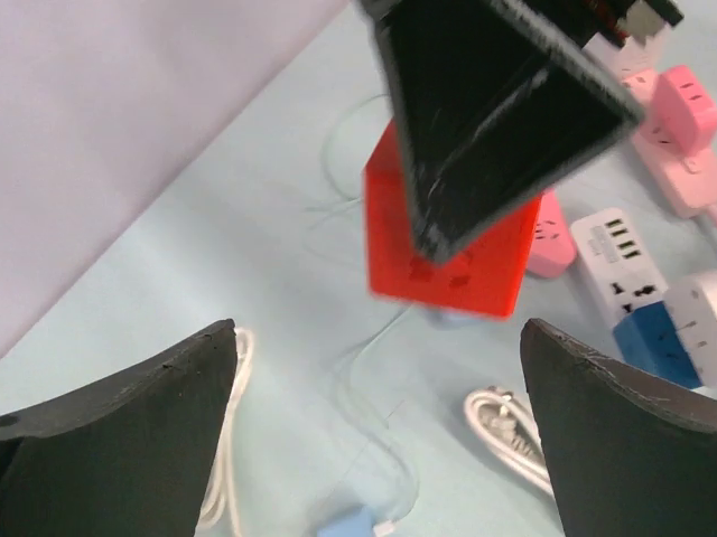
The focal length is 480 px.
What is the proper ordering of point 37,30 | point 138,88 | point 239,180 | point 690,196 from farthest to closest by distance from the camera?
1. point 239,180
2. point 138,88
3. point 37,30
4. point 690,196

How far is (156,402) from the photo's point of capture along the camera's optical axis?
9.8cm

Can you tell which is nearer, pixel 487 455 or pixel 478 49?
pixel 478 49

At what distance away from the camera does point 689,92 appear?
0.364 m

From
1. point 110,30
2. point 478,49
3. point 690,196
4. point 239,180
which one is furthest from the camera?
point 239,180

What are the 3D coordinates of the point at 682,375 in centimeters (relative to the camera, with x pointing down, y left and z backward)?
(6.7, -20.2, -28.8)

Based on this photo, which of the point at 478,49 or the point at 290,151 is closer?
the point at 478,49

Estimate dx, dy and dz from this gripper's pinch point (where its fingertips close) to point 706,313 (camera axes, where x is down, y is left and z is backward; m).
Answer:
(0.006, -0.190, -0.110)

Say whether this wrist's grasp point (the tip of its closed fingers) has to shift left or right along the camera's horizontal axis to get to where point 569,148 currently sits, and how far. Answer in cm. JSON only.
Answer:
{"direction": "right", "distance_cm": 4.6}

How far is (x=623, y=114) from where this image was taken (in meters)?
0.105

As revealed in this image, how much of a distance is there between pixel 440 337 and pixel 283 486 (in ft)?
0.645

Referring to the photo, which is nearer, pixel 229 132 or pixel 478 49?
pixel 478 49

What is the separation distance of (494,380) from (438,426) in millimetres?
63

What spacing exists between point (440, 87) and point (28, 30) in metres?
0.445

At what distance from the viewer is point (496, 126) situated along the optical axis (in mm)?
126

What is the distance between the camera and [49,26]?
0.427 m

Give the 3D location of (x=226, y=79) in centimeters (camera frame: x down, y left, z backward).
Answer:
(-22.4, 15.5, -57.8)

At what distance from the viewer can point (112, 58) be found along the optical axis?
0.477 metres

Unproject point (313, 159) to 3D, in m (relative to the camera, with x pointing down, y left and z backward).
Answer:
(-0.125, 0.051, -0.555)

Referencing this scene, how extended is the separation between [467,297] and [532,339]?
0.050 m

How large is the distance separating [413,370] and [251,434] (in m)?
0.168

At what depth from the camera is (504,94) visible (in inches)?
4.70

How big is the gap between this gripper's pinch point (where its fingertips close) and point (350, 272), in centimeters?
34.5

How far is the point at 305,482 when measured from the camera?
1.429 ft

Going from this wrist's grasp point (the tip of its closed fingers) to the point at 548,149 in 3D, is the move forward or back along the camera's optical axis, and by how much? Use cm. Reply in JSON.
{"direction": "back", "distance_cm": 2.8}

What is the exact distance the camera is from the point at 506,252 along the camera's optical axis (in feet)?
0.547

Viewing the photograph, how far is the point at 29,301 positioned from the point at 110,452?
1.960 ft
